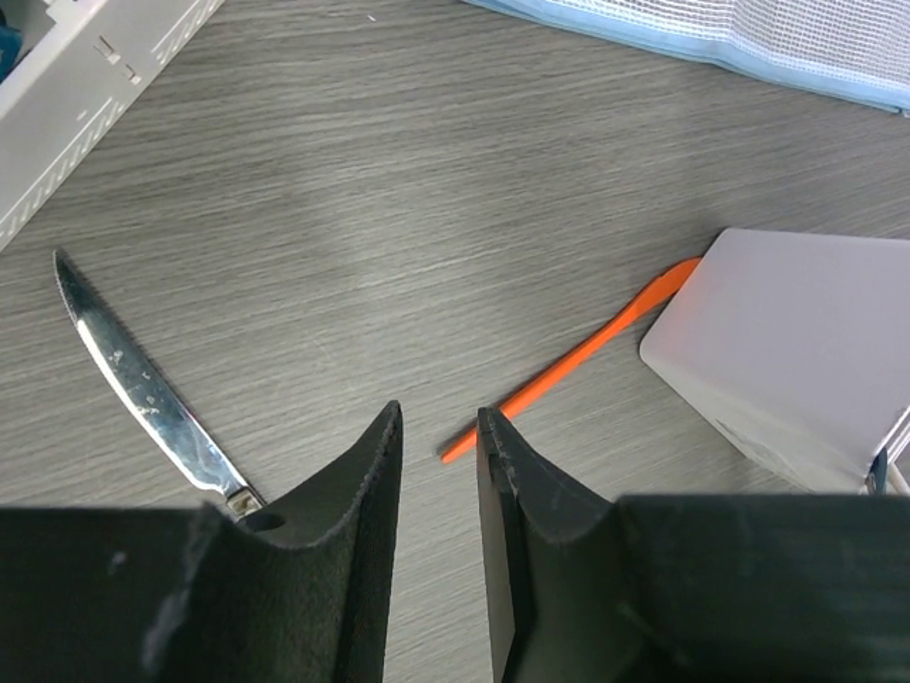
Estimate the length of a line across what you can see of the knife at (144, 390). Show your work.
Real span ≈ 1.9 cm
Endpoints: (126, 405), (163, 375)
Span in pixels = √((163 - 126)² + (405 - 375)²) = 48 px
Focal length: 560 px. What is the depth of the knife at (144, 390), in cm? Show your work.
Distance from the camera = focal length × real span / span in pixels = 560 × 1.9 / 48 = 22.2 cm
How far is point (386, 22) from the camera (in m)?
0.223
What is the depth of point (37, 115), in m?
0.136
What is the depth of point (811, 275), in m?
0.252
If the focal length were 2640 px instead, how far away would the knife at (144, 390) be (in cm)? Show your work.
Distance from the camera = focal length × real span / span in pixels = 2640 × 1.9 / 48 = 104.5 cm
